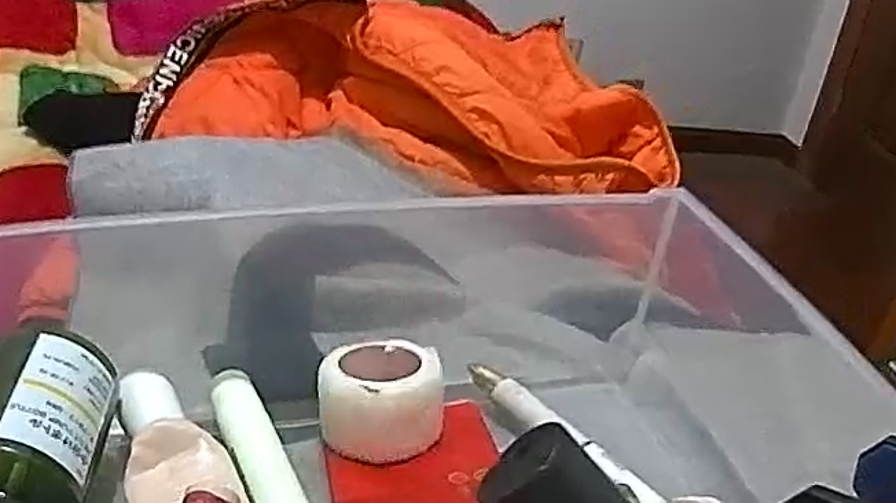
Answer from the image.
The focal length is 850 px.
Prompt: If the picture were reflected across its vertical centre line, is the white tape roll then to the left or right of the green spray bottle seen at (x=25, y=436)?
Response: left

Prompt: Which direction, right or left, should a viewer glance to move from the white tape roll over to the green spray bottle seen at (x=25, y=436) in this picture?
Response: left

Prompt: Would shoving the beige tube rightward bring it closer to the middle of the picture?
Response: yes

